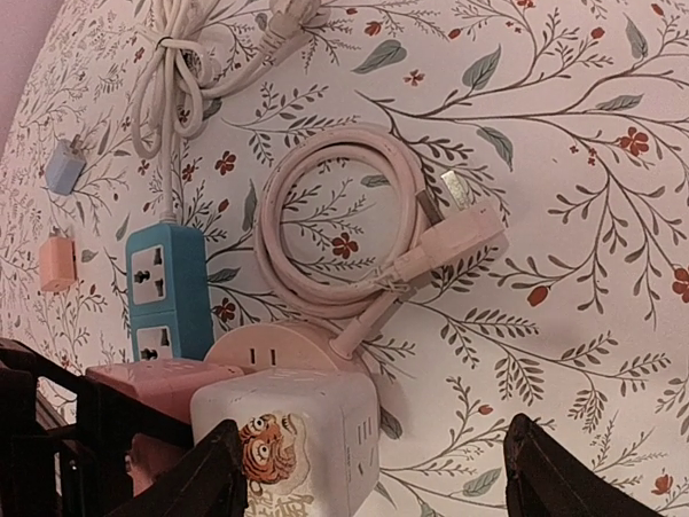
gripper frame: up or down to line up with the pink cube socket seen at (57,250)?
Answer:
down
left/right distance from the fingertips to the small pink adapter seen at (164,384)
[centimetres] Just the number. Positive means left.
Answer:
8.0
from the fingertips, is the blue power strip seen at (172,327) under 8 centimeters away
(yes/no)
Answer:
No.
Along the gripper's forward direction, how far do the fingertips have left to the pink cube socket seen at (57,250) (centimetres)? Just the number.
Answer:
19.3
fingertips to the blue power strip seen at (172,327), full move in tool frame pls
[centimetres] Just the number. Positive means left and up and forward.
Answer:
[11.5, -4.5, 10.2]
